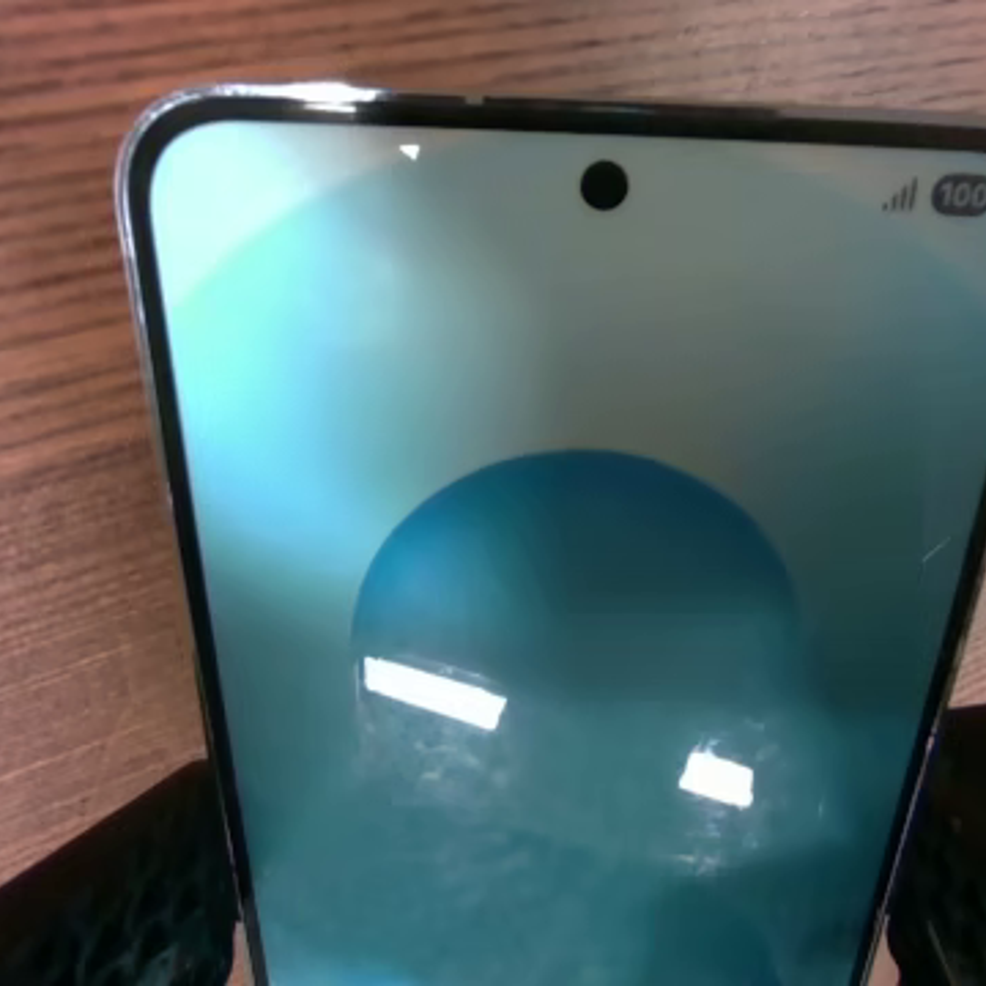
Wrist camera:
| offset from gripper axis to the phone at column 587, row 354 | 0.2 cm to the right, 5.2 cm up. |
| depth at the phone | 6.9 cm. |
